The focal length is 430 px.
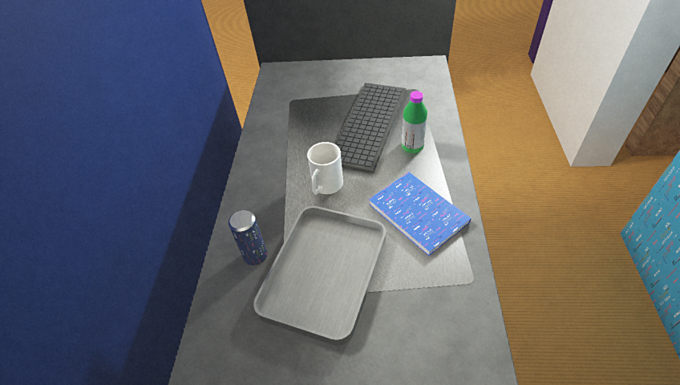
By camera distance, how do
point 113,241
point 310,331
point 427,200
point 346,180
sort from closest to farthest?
point 310,331
point 113,241
point 427,200
point 346,180

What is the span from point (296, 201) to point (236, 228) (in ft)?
0.77

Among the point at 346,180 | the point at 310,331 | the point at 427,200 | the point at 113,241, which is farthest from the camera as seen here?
the point at 346,180

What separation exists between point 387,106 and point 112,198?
0.75m

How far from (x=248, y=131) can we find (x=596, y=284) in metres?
1.59

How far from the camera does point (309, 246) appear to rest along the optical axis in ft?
3.11

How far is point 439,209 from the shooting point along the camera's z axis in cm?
97.3

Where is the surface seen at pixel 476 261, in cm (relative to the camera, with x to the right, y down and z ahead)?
(28.8, 14.6, 89.8)

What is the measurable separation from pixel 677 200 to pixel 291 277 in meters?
1.54

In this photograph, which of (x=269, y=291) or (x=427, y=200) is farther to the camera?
(x=427, y=200)

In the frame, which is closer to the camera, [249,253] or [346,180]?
[249,253]

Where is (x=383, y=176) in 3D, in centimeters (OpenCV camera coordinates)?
(11.0, -3.9, 107.6)

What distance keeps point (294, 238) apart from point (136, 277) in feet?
1.18

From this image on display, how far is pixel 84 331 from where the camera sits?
776 millimetres

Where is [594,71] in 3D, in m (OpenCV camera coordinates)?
(1.200, -0.569, 2.012)

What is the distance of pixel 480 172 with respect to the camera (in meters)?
2.29

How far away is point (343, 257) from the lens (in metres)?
0.92

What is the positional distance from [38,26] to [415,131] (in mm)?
780

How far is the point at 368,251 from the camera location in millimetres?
930

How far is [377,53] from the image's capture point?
1.42 meters

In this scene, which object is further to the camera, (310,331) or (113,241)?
(113,241)

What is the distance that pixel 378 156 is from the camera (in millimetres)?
1107

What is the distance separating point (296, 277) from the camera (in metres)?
0.90
